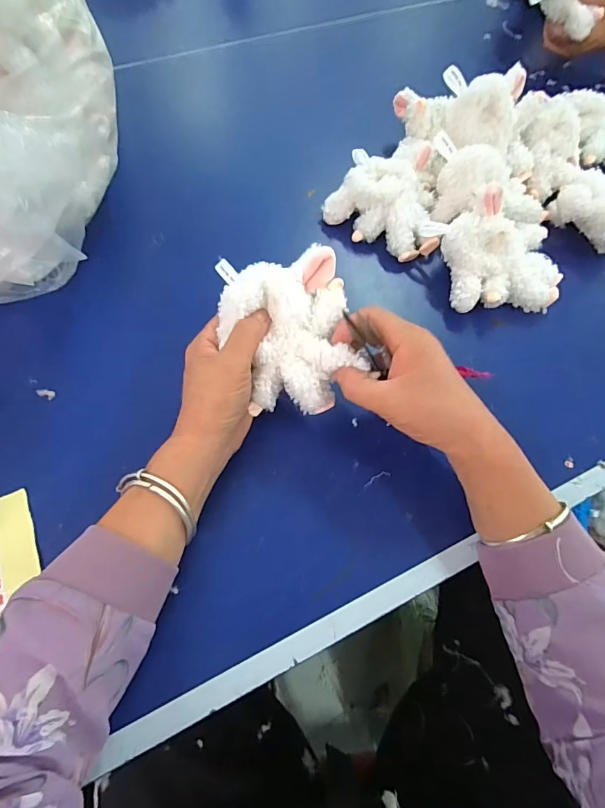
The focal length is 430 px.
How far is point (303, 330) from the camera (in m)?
0.327
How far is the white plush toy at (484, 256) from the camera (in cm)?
44.0
